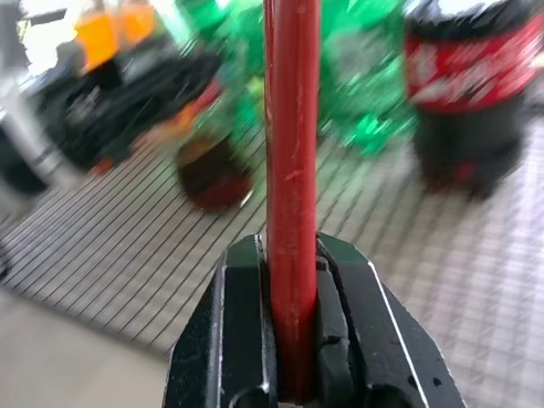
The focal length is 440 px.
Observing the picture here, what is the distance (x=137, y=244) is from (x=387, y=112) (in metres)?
0.192

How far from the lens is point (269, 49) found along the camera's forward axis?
0.216 ft

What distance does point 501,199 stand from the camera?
0.836 feet

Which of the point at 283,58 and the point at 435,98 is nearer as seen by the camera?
the point at 283,58

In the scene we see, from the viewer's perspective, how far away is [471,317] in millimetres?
202

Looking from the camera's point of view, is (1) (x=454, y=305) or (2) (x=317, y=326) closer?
(2) (x=317, y=326)

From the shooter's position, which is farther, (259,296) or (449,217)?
(449,217)

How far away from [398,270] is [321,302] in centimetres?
17.5

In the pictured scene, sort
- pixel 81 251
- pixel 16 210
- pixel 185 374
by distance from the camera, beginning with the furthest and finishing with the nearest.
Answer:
pixel 81 251, pixel 16 210, pixel 185 374

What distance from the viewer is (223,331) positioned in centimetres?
6.3

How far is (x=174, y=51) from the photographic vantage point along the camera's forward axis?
240 millimetres

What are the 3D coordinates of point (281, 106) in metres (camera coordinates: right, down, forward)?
(0.001, -0.014, 0.063)

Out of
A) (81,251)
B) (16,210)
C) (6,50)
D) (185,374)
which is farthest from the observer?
(81,251)

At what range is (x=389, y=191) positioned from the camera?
0.927ft

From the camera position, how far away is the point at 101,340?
242 millimetres

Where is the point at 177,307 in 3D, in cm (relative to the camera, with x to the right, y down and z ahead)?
(-5.4, 5.9, 24.5)

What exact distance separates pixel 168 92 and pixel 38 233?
19.6cm

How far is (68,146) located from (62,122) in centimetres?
1.2

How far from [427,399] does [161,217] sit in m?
0.282

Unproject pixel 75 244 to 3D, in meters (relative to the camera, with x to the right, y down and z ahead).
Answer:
(-0.149, 0.031, 0.320)

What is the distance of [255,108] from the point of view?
34.0cm

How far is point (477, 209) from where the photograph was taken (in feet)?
0.832

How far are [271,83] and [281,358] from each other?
4.2 centimetres
